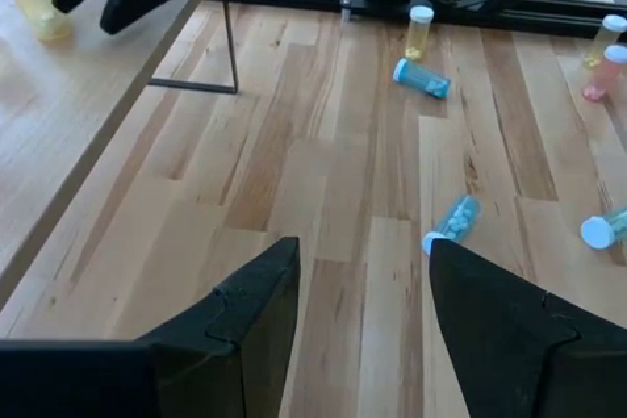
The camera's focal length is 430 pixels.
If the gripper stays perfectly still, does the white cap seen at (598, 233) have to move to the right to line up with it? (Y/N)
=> N.
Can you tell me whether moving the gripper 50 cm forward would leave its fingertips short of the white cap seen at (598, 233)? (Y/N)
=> N.
